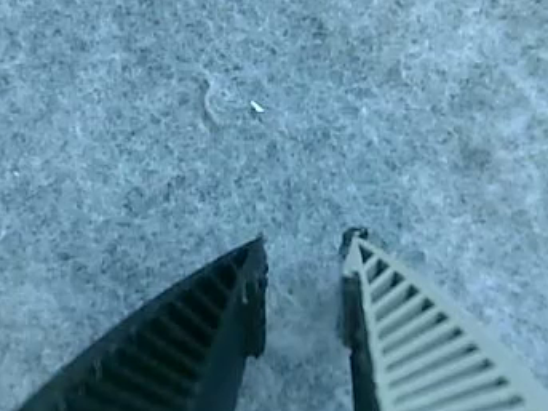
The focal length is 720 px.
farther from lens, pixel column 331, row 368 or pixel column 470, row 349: pixel column 331, row 368
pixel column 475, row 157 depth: 13.1 cm
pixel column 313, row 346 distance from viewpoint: 13.4 cm
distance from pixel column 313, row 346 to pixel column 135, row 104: 5.8 cm
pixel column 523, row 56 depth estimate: 13.0 cm
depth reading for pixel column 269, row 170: 13.8 cm
